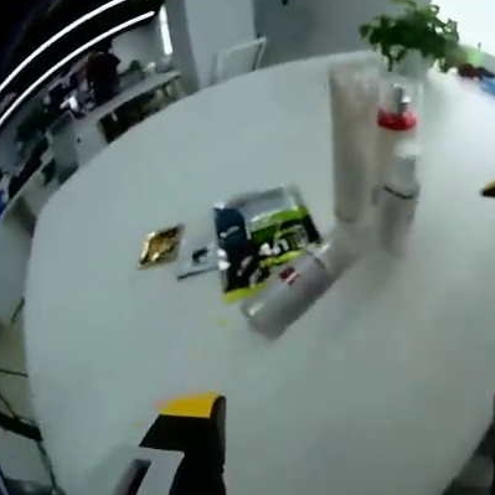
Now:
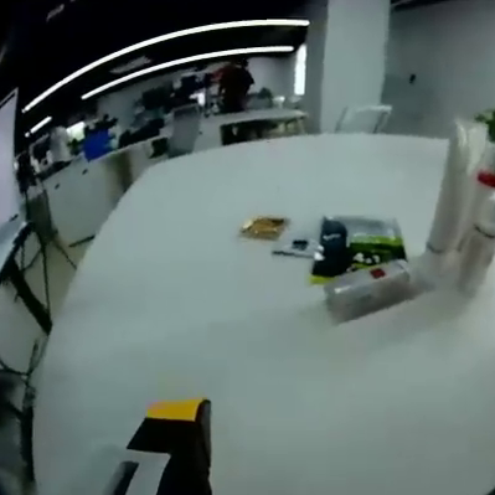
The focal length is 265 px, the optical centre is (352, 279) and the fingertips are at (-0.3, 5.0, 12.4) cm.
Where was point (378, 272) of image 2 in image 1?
[289, 271]
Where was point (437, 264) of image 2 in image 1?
[353, 232]
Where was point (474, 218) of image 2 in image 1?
[383, 173]
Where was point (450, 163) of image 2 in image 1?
[339, 111]
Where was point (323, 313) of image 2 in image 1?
[250, 334]
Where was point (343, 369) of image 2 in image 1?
[292, 389]
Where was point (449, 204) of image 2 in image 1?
[349, 169]
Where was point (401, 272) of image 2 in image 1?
[313, 261]
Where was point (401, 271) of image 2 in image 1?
[312, 259]
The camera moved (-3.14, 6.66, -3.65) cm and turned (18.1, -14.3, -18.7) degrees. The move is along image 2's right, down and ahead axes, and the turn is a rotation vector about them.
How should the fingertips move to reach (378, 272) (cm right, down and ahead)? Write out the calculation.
Same point in image 1: (289, 271)
Lens distortion: small
Without the rotation = (289, 271) rotated by (-18.1, 14.3, 18.7) degrees = (347, 345)
Shift in y = 345 - 272 = 73 px
Pixels from centre = 345 - 279 = 66 px
Depth = (focal length · move down - pixels from centre · move ahead) / shift = (265 · 6.66 - 66 · (-3.65)) / 73 = (1764.9 - (-240.9)) / 73 = 2005.8 / 73 = 27.5 cm
Right of the camera = (x - centre x) · depth / focal length = (378 - 352) · 27.5 / 265 = 2.7 cm
Down from the camera = (y - centre y) · depth / focal length = (272 - 279) · 27.5 / 265 = -0.7 cm
Offset = (right, down, depth) - fingertips = (2.7, -0.7, 27.5) - (-0.3, 5.0, 12.4) = (3.0, -5.7, 15.1) cm
Between the fingers? no
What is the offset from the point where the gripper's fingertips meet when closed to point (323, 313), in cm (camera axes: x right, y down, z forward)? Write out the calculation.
Same point in image 1: (250, 334)
Lens distortion: small
Without the rotation = (250, 334) rotated by (-18.1, 14.3, 18.7) degrees = (288, 394)
Shift in y = 394 - 313 = 81 px
Pixels from centre = 394 - 279 = 115 px
Depth = (focal length · move down - pixels from centre · move ahead) / shift = (265 · 6.66 - 115 · (-3.65)) / 81 = (1764.9 - (-419.75)) / 81 = 2184.65 / 81 = 27.0 cm
Right of the camera = (x - centre x) · depth / focal length = (323 - 352) · 27.0 / 265 = -3.0 cm
Down from the camera = (y - centre y) · depth / focal length = (313 - 279) · 27.0 / 265 = 3.5 cm
Offset = (right, down, depth) - fingertips = (-3.0, 3.5, 27.0) - (-0.3, 5.0, 12.4) = (-2.7, -1.5, 14.6) cm
Between the fingers? no
